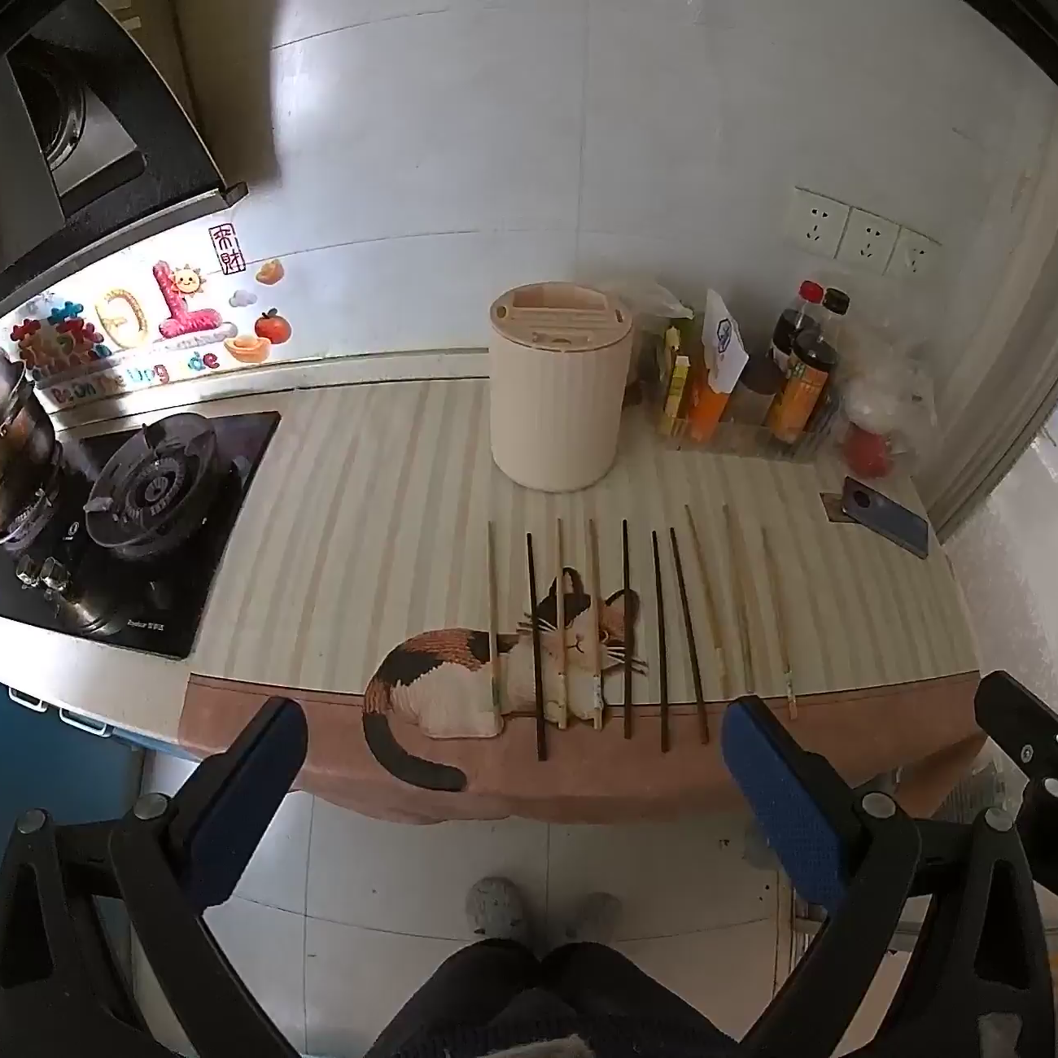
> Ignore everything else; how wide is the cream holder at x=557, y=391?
Somewhere near 5.4 inches.
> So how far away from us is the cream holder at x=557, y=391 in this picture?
The camera is 17.5 inches from the cream holder at x=557, y=391.
